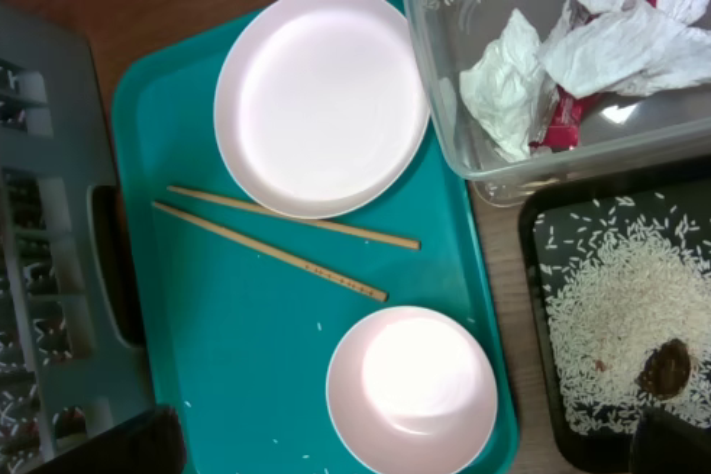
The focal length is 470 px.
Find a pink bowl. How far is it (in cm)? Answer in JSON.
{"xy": [411, 384], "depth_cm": 35.6}
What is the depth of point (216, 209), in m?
0.414
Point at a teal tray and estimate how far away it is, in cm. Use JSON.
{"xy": [238, 310], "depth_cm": 40.5}
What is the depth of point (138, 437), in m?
0.080
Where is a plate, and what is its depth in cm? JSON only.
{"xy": [320, 107], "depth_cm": 38.6}
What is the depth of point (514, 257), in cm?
34.7
